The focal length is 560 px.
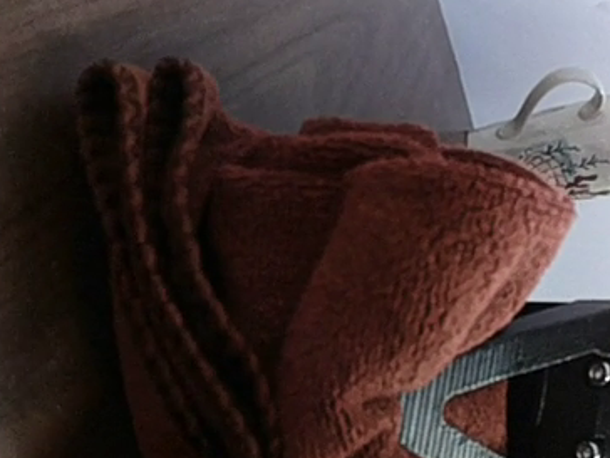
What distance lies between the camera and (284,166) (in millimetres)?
104

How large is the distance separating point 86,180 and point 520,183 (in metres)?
0.077

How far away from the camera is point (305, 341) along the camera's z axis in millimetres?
87

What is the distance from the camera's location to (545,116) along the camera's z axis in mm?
446

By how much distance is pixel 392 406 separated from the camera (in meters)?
0.091

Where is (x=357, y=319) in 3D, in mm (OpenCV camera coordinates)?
(8, 14, 84)

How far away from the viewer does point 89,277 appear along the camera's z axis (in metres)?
0.097

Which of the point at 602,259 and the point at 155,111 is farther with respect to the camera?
the point at 602,259

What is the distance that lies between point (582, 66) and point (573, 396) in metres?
0.488

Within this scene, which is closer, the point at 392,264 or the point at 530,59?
the point at 392,264

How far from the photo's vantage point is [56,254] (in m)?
0.091

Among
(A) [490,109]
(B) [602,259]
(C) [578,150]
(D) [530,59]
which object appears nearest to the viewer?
(C) [578,150]

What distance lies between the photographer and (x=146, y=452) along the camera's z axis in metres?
0.092

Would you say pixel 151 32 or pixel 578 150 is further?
pixel 578 150

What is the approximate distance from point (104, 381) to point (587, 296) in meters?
0.679

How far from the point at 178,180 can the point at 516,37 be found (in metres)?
0.521

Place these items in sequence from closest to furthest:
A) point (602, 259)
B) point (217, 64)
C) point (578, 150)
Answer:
point (217, 64) → point (578, 150) → point (602, 259)

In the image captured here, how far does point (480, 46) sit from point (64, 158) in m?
0.525

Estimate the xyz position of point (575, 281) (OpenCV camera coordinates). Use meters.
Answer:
(0.336, 0.065, 0.645)

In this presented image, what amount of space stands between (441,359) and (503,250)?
2.0 cm

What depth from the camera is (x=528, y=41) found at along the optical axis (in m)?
0.519

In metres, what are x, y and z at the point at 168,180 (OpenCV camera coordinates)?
(-0.024, -0.008, 0.097)

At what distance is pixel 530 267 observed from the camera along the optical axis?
0.094m
